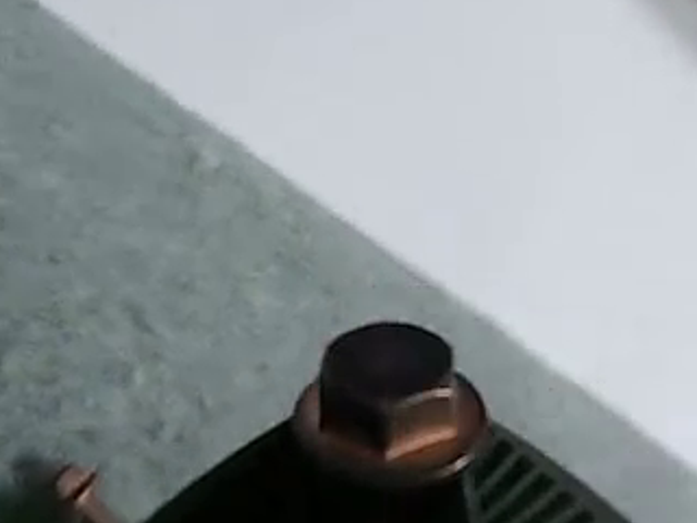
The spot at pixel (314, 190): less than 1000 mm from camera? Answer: yes
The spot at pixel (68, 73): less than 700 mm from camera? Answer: yes
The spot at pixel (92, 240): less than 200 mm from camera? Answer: no
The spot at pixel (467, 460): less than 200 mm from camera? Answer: yes
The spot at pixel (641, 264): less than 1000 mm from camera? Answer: yes
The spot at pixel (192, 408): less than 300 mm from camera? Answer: no
